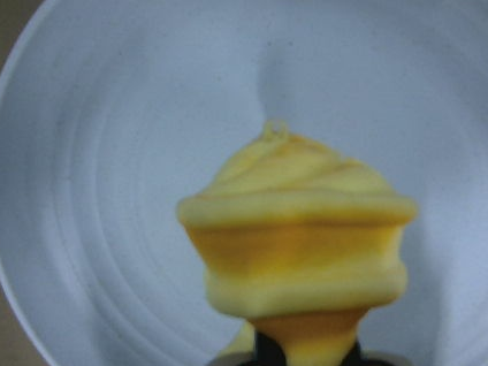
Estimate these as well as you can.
[request] In the robot's wrist image, does the tool tip move up or down to aim at the plate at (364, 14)?
[reply] up
[request] How far sideways must you move the gripper to be aligned with the plate?
[reply] 0.8 in right
[request] How much more forward travel do the fingers need to be level with the plate?
[reply] around 0.4 in
